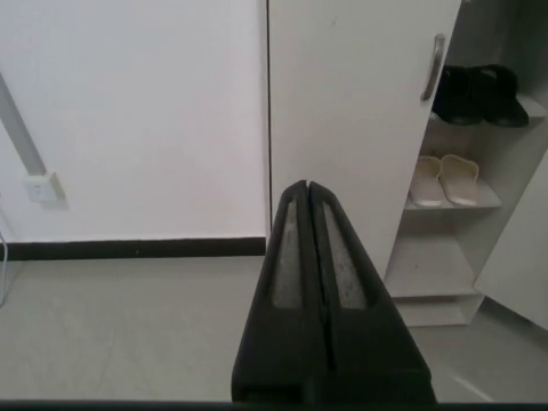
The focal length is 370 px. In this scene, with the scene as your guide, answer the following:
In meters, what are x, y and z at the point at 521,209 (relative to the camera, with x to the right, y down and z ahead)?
(0.438, 0.007, 0.653)

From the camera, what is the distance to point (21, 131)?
79.0 centimetres

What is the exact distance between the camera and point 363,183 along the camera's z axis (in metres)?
0.600

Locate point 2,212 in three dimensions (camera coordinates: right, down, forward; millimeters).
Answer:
(-690, 19, 944)

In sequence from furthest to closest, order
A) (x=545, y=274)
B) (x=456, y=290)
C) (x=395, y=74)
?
(x=456, y=290) → (x=545, y=274) → (x=395, y=74)

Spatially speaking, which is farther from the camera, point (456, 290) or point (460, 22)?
point (456, 290)

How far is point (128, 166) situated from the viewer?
2.838 ft

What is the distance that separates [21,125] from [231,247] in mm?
560

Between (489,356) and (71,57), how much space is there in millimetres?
1091

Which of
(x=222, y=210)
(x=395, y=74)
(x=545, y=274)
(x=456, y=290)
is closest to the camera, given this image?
(x=395, y=74)

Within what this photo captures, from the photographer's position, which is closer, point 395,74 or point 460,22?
point 395,74

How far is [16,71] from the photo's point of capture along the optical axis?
0.726 metres

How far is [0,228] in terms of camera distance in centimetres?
97.7

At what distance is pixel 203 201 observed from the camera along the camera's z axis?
937mm

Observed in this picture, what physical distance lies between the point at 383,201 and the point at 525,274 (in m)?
0.340

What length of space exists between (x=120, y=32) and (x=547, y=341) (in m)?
1.147

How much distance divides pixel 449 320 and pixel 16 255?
3.793ft

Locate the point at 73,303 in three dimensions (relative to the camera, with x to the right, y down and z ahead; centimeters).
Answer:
(-51.1, 24.9, 94.3)

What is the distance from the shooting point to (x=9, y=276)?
1008mm

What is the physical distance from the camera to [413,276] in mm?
839

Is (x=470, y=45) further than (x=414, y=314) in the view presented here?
No

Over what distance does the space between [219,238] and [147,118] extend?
14.61 inches

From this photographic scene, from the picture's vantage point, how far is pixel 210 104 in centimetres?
77.9
